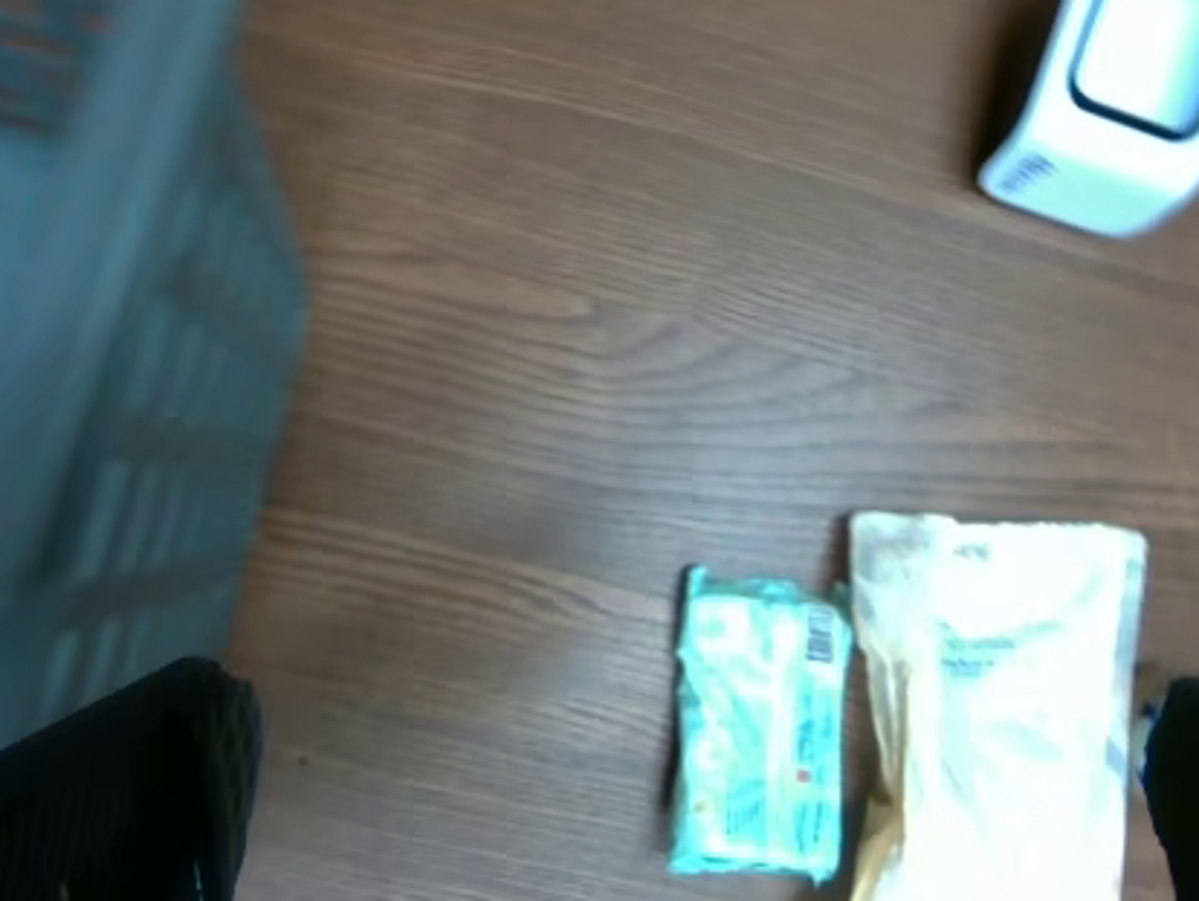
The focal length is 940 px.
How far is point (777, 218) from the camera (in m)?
0.457
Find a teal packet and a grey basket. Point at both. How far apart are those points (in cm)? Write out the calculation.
Teal packet: at (766, 638), depth ≈ 40.5 cm
Grey basket: at (39, 285), depth ≈ 13.5 cm
Gap in the image plane ≈ 17.6 cm
Depth gap = 40.5 − 13.5 = 27.0 cm
Distance = √(gap in the image plane² + depth gap²) = √(17.6² + 27.0²) = 32.2 cm
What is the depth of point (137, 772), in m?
0.079
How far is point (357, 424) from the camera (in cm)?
40.9
